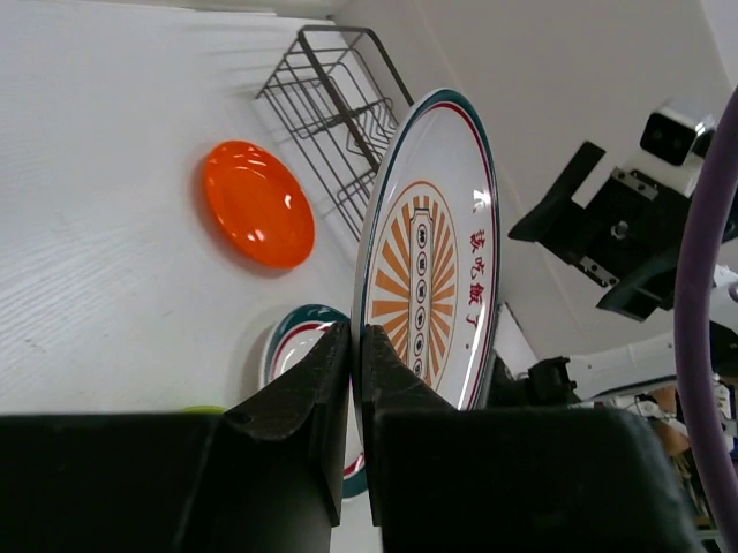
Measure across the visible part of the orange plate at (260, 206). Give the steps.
Physical size ≈ 14.8 cm
Edge pixels: (224, 143), (294, 267)
Apparent size = sqrt((294 - 224)^2 + (267 - 143)^2) = 142 px
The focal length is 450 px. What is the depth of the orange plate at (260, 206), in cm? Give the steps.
Depth = focal length * physical size / apparent size = 450 * 14.8 / 142 = 46.9 cm
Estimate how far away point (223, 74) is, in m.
0.535
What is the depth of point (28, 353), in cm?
27.8
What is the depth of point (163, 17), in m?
0.487
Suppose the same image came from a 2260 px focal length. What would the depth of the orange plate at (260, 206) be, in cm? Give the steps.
Depth = focal length * physical size / apparent size = 2260 * 14.8 / 142 = 235.5 cm
